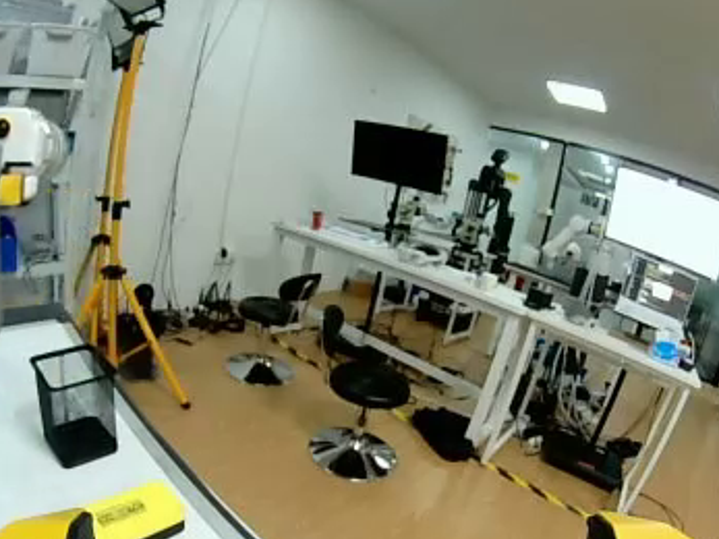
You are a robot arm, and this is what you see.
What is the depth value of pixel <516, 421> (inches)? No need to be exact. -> I'd estimate 84 in.
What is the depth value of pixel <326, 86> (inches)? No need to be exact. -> I'd estimate 133 in.
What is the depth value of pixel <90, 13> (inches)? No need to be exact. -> I'd estimate 66 in.
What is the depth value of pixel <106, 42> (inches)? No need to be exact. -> I'd estimate 74 in.
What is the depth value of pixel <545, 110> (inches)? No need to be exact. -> I'd estimate 199 in.
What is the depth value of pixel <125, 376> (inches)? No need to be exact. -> I'd estimate 75 in.
